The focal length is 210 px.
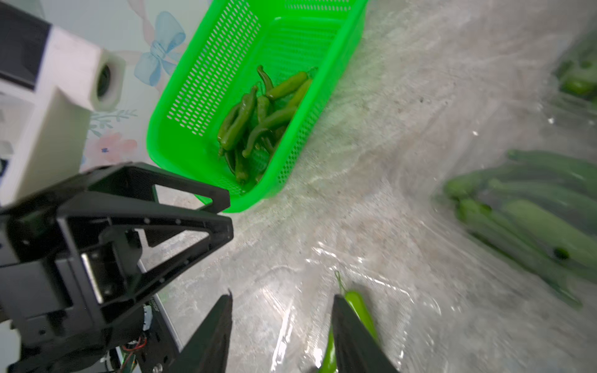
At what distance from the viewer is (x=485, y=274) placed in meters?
0.21

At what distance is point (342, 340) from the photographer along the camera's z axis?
78 mm

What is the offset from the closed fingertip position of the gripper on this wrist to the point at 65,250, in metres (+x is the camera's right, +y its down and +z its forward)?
(-0.107, -0.022, 0.006)

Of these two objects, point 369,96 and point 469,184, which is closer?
point 469,184

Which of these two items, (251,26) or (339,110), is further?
(251,26)

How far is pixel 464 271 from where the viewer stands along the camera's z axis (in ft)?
0.71

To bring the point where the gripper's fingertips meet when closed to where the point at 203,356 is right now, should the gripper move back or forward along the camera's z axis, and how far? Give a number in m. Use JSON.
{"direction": "back", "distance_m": 0.033}

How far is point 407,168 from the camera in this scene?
0.26 metres

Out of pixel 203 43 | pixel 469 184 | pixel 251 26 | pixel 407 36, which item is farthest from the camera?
pixel 251 26

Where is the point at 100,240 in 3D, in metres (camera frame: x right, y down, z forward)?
(-0.088, 0.024, 0.100)

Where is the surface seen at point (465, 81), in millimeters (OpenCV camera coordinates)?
(225, -121, 260)

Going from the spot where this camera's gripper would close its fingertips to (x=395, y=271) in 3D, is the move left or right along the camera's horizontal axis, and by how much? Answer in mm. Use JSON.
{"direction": "right", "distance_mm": 126}

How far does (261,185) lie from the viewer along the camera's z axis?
0.23 metres

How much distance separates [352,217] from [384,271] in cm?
6.9

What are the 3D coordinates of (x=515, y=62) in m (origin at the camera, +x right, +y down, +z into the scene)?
(0.269, -0.135, 0.245)

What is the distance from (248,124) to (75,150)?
0.21 metres

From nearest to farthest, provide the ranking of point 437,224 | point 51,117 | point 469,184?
point 51,117 < point 469,184 < point 437,224

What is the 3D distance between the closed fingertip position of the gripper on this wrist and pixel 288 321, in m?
0.21

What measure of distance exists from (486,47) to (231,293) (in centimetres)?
46.1

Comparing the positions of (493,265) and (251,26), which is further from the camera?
(251,26)

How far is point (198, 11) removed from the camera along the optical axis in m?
0.47

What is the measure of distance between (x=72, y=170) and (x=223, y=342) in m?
0.14

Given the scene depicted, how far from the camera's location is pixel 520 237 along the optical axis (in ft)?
0.59

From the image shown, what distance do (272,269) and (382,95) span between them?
0.28 m

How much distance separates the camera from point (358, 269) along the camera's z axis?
10.09 inches

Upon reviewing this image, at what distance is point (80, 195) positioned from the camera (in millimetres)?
102

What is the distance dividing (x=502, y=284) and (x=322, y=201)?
197mm
